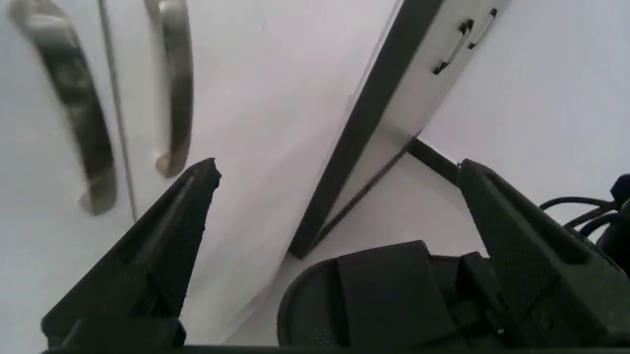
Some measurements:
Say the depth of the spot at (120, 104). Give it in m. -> 0.176 m
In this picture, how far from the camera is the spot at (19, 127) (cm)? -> 14.0 cm
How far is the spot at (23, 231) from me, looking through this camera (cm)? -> 16.1 cm
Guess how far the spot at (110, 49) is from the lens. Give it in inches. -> 6.2 in
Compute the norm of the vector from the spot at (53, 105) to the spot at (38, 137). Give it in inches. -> 0.6 in
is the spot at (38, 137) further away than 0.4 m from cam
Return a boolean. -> false
